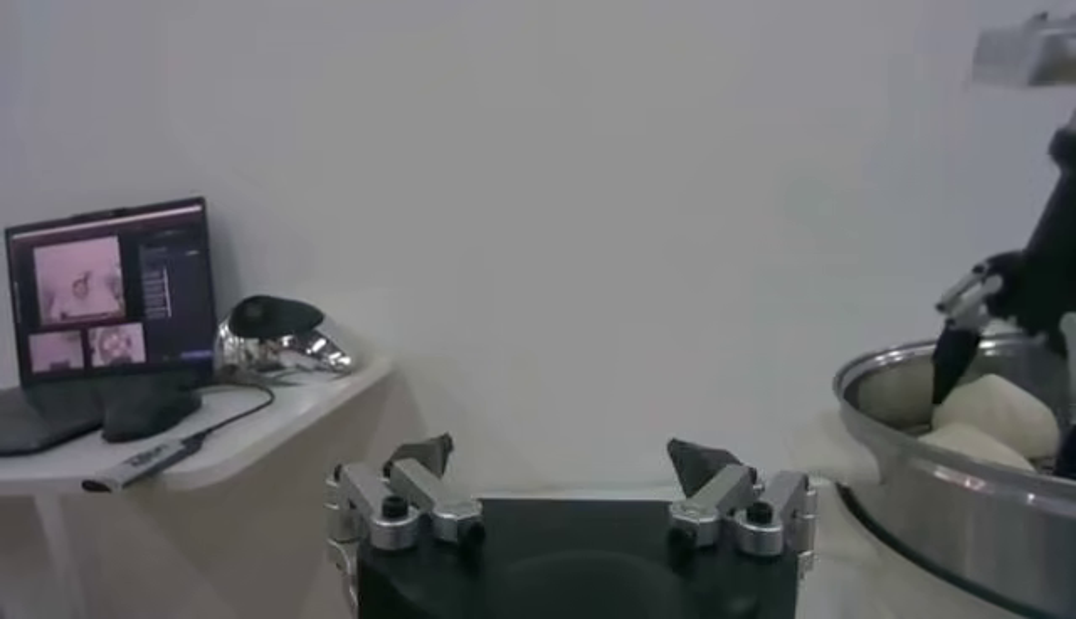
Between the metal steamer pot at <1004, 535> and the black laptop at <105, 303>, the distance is 1030 millimeters.
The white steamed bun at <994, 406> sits 411 millimeters from the camera.
